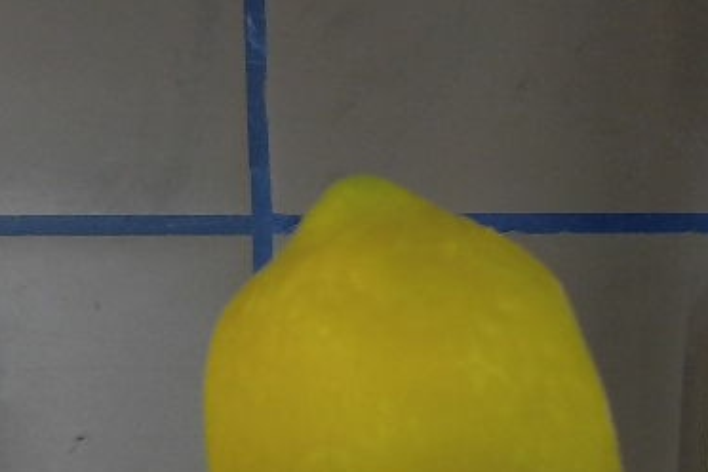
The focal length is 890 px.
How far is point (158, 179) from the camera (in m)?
0.424
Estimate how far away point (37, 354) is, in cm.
44.0
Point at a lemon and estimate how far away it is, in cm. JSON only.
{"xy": [423, 429], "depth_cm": 12.2}
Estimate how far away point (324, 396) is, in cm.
12.4
